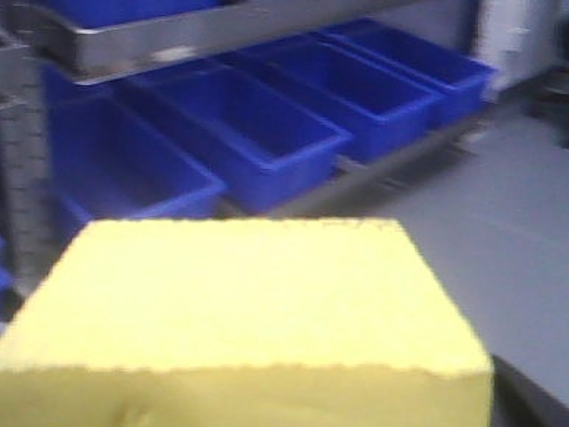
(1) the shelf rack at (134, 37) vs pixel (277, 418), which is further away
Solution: The more distant is the shelf rack at (134, 37).
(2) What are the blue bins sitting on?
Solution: The blue bins are sitting on a metal rack.
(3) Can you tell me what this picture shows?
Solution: A large pale yellow block fills the foreground, with blue bins on a metal rack and a grey floor blurred behind it.
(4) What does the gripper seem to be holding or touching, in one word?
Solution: Block
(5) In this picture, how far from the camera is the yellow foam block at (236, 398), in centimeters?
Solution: I'd estimate 8.0 cm.
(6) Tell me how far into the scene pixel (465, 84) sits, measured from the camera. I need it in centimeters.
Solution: Depth: 253.8 cm.
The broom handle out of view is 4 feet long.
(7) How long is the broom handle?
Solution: The broom handle is 4 feet long.
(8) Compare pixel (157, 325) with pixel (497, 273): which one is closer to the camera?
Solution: That would be pixel (157, 325).
